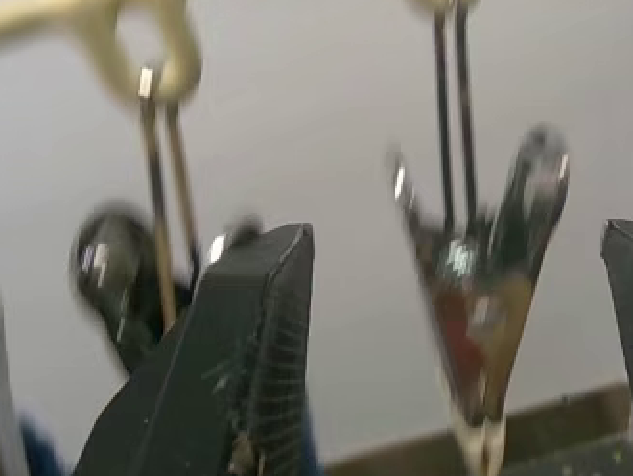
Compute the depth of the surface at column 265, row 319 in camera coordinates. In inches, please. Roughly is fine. That's 3 inches.
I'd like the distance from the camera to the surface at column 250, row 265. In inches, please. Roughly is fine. Close to 3 inches.
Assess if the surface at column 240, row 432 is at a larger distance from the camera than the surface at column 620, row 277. Nope
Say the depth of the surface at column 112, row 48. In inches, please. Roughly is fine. I'd say 6 inches.
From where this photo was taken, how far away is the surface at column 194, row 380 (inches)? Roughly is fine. 3 inches.
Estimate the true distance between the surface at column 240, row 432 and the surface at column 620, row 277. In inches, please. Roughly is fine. That's roughly 2 inches.
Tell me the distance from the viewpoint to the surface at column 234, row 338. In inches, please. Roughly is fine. It's roughly 3 inches from the lens.
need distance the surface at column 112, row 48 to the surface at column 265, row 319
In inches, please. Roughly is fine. 4 inches or so.
